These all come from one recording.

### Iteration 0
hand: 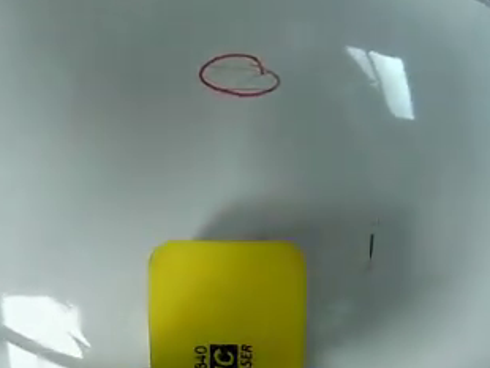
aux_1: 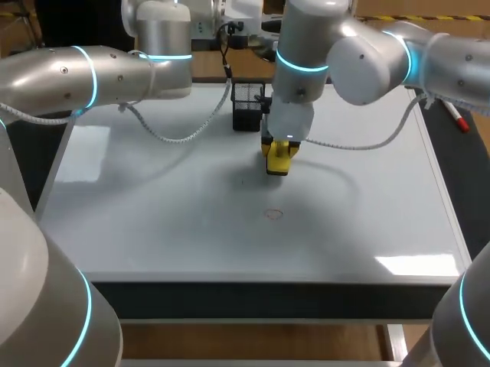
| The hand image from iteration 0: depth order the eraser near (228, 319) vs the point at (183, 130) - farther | the point at (183, 130) |

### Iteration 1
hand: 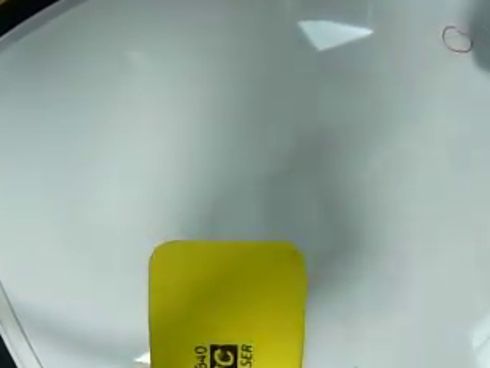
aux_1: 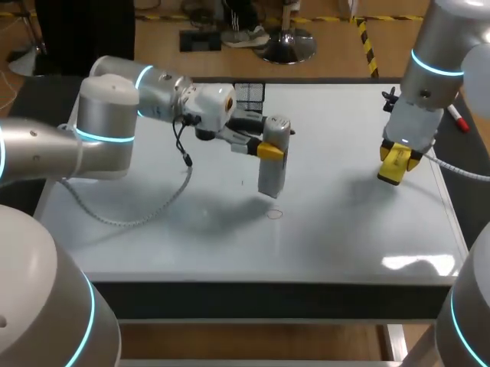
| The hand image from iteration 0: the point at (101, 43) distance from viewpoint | 0.158 metres |
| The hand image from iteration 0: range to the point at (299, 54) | 0.175 metres |
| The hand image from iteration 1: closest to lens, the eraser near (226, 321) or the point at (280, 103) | the eraser near (226, 321) |
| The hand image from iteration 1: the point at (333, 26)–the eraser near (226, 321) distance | 0.198 metres |
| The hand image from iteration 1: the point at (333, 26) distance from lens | 0.203 metres |
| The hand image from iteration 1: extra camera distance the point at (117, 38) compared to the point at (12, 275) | 0.035 metres |
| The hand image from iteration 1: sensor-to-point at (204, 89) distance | 0.185 metres |
